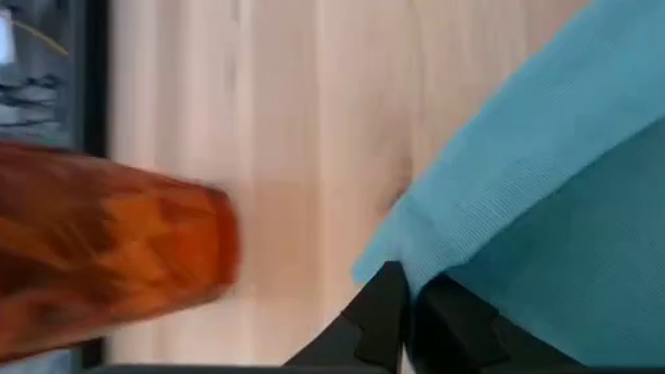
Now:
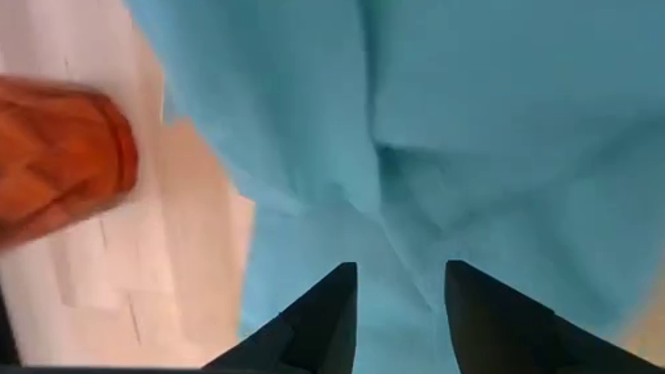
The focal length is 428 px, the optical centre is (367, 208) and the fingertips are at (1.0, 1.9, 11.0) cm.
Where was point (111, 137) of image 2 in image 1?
[216, 229]
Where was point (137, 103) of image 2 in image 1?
[248, 201]
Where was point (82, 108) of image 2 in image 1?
[199, 199]
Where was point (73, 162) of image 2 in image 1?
[183, 247]
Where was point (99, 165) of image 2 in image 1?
[203, 254]
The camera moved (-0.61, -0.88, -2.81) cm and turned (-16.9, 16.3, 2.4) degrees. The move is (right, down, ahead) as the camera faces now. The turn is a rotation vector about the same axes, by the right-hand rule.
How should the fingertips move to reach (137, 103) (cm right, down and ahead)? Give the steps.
Match in image 1: (248, 201)
Lens distortion: small
With the camera's turn undone = (248, 201) rotated by (16.9, -16.3, -2.4) degrees = (86, 68)
Disparity in x = 86 - 137 = -51 px
Pixels from centre = 86 - 367 = -281 px
Depth = (focal length * move right - pixels from centre * move ahead) / disparity = (428 * (-0.61) - (-281) * (-2.81)) / (-51) = (-261.08 - 789.61) / (-51) = -1050.69 / (-51) = 20.6 cm
Right of the camera = (x - centre x) * depth / focal length = (137 - 367) * 20.6 / 428 = -11.1 cm
Down from the camera = (y - centre y) * depth / focal length = (103 - 208) * 20.6 / 428 = -5.1 cm
Offset = (right, down, depth) - fingertips = (-11.1, -5.1, 20.6) - (1.0, 1.9, 11.0) = (-12.1, -7.0, 9.6) cm
Between the fingers? no
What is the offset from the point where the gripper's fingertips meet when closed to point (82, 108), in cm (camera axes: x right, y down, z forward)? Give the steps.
Match in image 1: (199, 199)
Lens distortion: small
With the camera's turn undone = (199, 199) rotated by (16.9, -16.3, -2.4) degrees = (17, 65)
Disparity in x = 17 - 82 = -65 px
Pixels from centre = 17 - 367 = -350 px
Depth = (focal length * move right - pixels from centre * move ahead) / disparity = (428 * (-0.61) - (-350) * (-2.81)) / (-65) = (-261.08 - 983.5) / (-65) = -1244.58 / (-65) = 19.1 cm
Right of the camera ~ -12.9 cm
Down from the camera ~ -4.5 cm
Offset = (right, down, depth) - fingertips = (-12.9, -4.5, 19.1) - (1.0, 1.9, 11.0) = (-13.9, -6.4, 8.1) cm
Between the fingers? no
